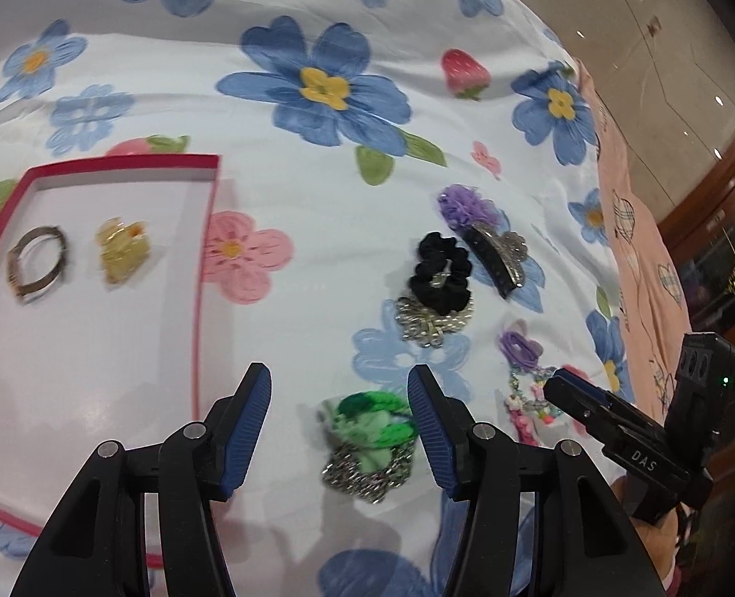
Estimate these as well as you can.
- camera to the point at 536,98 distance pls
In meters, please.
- 0.494 m
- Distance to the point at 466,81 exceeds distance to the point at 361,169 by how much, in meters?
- 0.140 m
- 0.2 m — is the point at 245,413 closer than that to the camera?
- Yes
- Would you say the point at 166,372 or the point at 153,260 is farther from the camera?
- The point at 153,260
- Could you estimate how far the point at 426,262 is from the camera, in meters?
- 0.264 m
